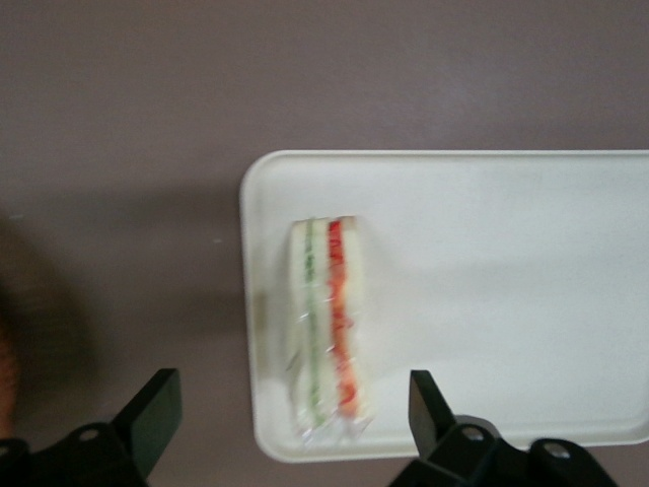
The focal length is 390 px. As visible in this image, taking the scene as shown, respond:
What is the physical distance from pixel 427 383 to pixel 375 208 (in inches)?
7.53

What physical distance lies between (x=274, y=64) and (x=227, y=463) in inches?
13.29

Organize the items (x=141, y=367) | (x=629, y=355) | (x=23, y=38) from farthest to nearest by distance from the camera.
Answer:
(x=629, y=355) → (x=141, y=367) → (x=23, y=38)

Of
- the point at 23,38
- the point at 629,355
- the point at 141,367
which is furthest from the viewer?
the point at 629,355

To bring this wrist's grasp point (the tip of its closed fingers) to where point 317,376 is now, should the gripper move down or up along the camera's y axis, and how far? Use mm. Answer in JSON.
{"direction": "down", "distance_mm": 50}

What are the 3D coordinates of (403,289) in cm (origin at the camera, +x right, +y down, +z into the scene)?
(6.2, 3.4, 32.4)

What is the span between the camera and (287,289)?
0.32 metres

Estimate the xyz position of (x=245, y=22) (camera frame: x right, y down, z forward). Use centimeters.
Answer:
(-5.7, -15.9, 27.4)

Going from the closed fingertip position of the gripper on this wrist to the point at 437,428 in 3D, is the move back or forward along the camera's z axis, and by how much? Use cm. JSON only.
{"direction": "back", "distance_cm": 5.1}

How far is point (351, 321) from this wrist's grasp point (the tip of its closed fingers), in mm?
157

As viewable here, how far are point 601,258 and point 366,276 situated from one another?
0.20 meters

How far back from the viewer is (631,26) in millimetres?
293

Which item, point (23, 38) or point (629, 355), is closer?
point (23, 38)

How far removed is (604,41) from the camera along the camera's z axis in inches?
11.54

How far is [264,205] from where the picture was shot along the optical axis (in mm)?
302

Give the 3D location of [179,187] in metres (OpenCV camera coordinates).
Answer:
(-0.111, -0.047, 0.296)

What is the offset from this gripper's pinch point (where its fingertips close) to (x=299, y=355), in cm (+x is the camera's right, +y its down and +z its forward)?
(-1.1, 3.5, 16.0)

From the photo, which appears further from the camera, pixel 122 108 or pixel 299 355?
pixel 299 355

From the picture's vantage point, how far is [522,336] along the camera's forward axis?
34.1 cm

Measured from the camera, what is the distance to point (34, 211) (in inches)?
11.55

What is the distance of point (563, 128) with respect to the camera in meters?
0.30

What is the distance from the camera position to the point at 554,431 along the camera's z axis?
365 mm

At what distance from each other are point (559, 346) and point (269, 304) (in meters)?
0.26

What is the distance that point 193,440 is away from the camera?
1.134 ft

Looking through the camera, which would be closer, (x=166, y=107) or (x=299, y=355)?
(x=166, y=107)

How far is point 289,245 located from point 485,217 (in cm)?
15.9

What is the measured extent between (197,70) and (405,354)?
277 mm
